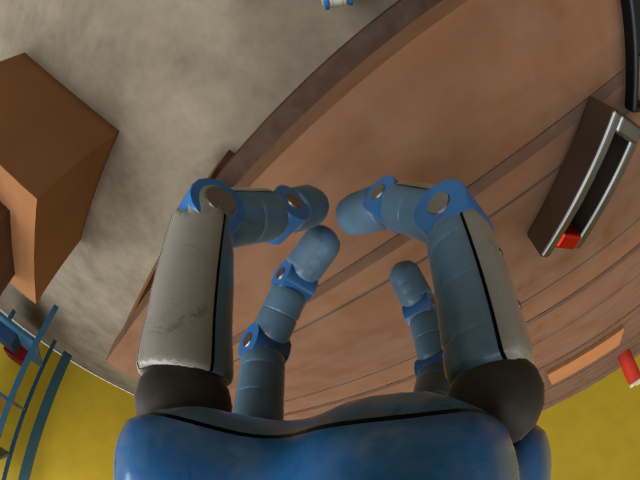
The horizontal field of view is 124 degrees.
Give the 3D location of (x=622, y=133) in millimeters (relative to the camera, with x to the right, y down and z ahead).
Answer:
(189, -67, 106)

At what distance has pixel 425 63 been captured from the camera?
0.416 ft

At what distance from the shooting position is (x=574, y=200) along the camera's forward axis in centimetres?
14.3

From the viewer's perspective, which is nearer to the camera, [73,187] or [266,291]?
[266,291]

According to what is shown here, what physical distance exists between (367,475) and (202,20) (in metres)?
0.972

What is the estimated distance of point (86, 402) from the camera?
2474 millimetres

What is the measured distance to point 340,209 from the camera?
0.122 meters

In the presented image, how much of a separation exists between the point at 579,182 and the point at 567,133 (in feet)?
0.113

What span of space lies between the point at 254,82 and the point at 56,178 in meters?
0.655

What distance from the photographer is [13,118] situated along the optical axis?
0.503 m

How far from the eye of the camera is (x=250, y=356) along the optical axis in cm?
11.1

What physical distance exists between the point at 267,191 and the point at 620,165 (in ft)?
0.747

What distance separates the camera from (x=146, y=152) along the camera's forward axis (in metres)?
0.924

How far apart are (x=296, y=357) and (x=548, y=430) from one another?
4.053 metres

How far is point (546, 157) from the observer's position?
0.504 feet

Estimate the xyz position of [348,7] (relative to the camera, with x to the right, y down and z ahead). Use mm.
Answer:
(78, -637, 633)

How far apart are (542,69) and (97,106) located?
1.221 m

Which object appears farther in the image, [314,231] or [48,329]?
[48,329]

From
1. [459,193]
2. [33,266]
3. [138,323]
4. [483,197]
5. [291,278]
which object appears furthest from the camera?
[33,266]

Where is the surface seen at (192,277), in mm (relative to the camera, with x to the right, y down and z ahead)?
(-26, 8, 56)

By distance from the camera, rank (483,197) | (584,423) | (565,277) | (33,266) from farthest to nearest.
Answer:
(584,423)
(33,266)
(565,277)
(483,197)

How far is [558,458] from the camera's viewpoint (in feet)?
6.412

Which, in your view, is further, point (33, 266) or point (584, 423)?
point (584, 423)
